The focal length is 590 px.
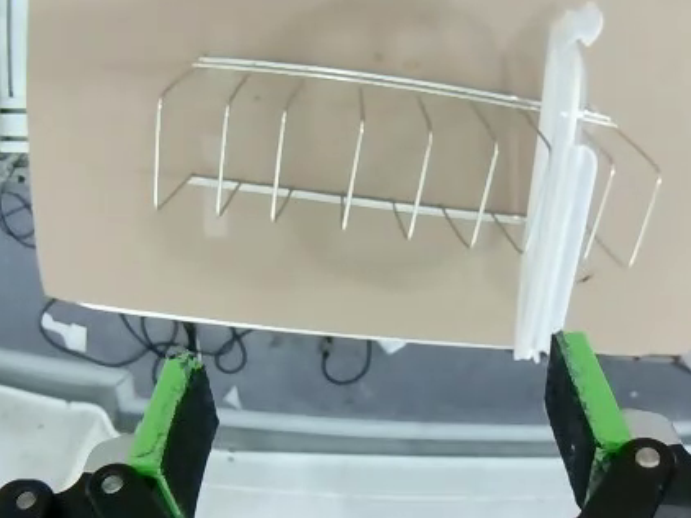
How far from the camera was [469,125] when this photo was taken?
0.408 metres

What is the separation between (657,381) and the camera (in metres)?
1.654

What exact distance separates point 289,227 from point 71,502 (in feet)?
1.161

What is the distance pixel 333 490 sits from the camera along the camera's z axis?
153.3cm

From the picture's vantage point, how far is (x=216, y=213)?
0.437 meters

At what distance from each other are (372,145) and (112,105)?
0.629 ft

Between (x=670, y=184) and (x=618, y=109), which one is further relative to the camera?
(x=670, y=184)

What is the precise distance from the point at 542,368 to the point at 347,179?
1.358m

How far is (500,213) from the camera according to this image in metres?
0.437

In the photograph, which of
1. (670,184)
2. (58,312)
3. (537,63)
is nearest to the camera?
(537,63)

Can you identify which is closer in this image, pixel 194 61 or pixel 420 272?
pixel 194 61

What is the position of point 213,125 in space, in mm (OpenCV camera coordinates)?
(-94, -93, 409)

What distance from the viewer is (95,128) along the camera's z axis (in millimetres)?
409

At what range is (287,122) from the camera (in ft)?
1.338

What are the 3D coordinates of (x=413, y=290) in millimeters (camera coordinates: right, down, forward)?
(53, 25, 467)

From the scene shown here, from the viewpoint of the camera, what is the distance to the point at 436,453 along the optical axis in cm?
168.6

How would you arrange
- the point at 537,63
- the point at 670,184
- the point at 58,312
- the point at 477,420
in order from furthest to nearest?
the point at 477,420
the point at 58,312
the point at 670,184
the point at 537,63

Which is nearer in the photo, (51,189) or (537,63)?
(537,63)

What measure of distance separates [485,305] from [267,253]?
0.178 metres

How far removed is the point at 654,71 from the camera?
1.268 feet

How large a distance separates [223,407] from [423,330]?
129.9cm

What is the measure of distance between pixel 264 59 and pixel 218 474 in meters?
1.392

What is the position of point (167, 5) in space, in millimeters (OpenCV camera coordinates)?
(-124, -170, 371)
